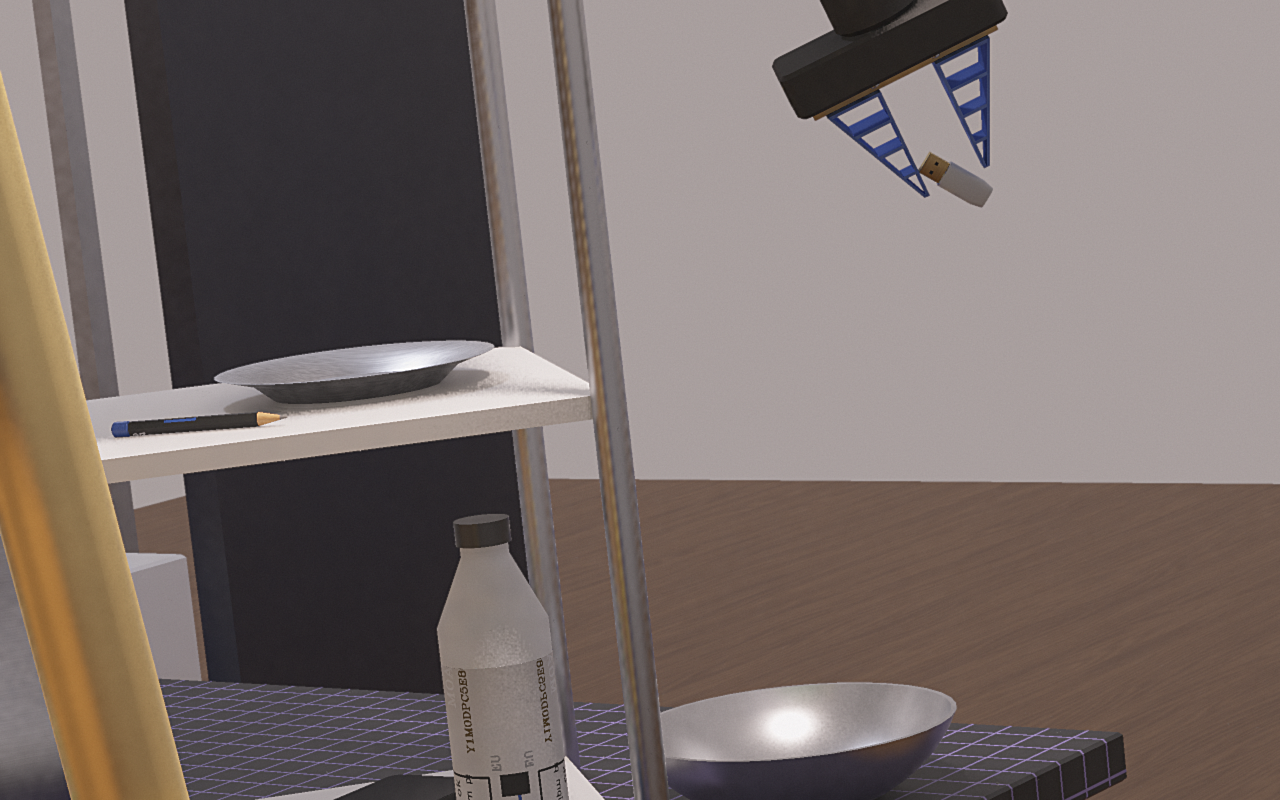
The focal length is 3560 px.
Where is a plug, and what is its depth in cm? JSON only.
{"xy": [956, 180], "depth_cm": 184.0}
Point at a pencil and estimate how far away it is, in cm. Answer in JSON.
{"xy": [192, 424], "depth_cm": 187.7}
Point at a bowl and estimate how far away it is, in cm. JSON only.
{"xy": [803, 733], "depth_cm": 210.8}
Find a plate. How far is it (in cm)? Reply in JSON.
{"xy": [355, 365], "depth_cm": 204.2}
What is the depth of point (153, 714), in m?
1.566
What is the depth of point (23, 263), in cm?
151.8
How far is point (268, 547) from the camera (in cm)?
410.6
